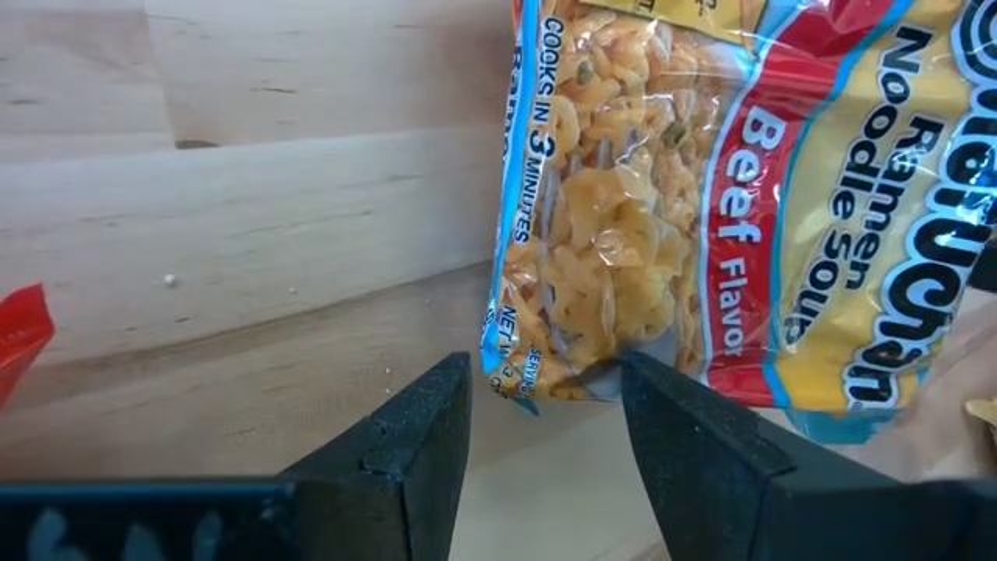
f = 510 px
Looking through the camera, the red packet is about 3 inches away.
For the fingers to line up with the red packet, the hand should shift 3 inches to the left.
